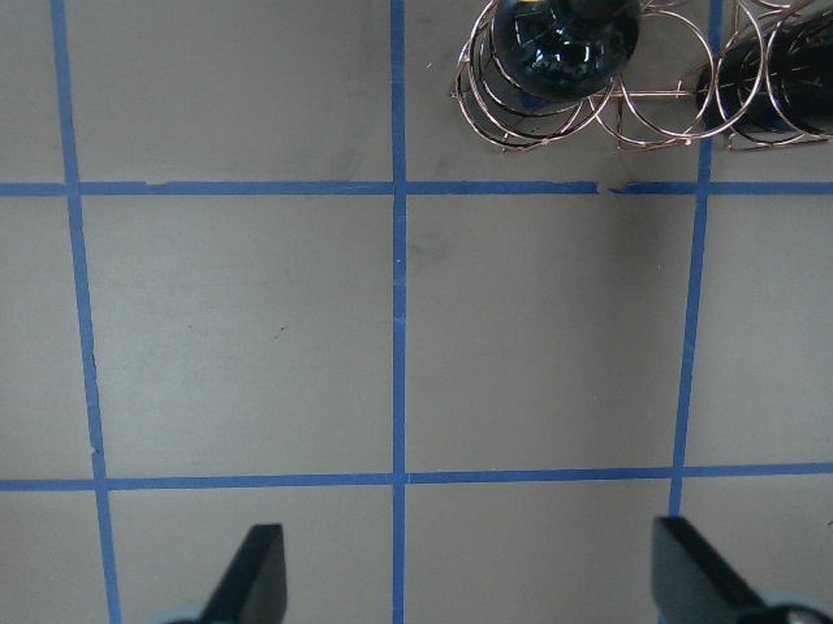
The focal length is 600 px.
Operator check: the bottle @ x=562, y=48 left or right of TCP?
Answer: Right.
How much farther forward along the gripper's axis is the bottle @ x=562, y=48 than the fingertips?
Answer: About 13.4 centimetres.
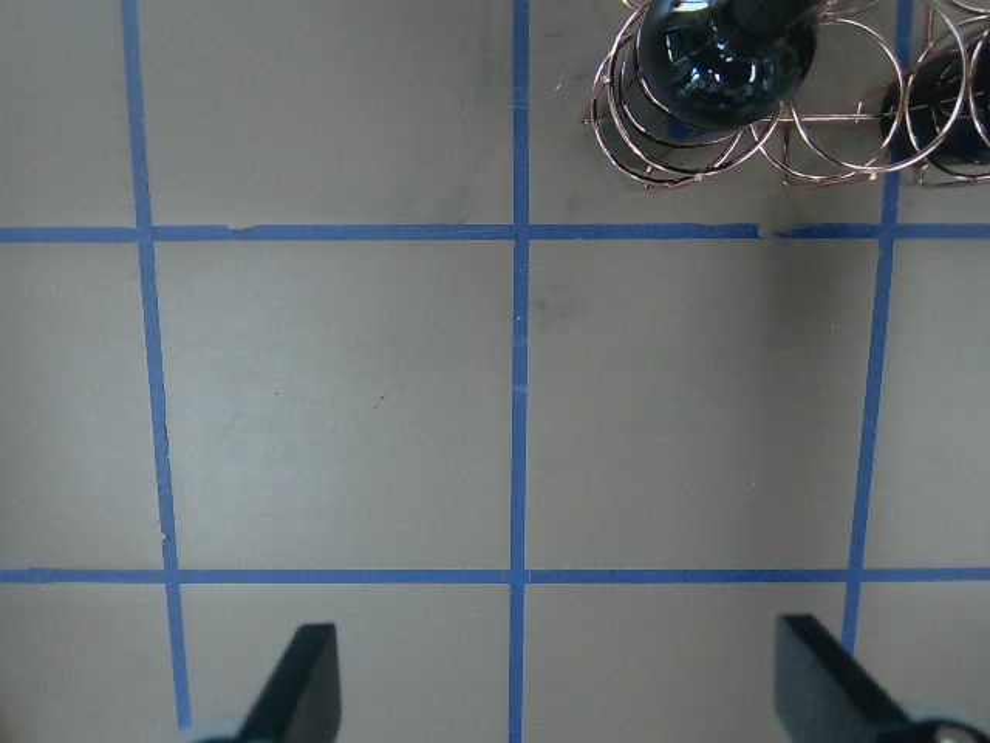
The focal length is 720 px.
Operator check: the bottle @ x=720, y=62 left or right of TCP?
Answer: Right.
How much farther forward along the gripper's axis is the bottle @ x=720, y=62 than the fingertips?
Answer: About 13.2 centimetres.
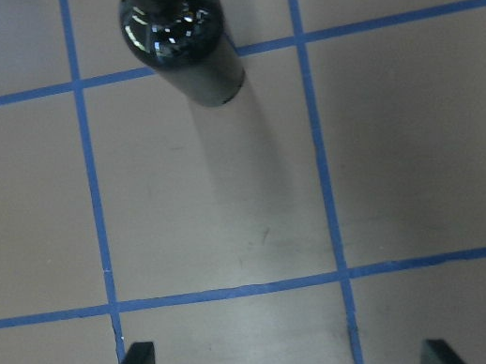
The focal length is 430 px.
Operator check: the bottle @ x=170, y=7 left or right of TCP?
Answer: Left.
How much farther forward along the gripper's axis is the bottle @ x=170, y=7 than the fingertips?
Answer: About 11.2 centimetres.
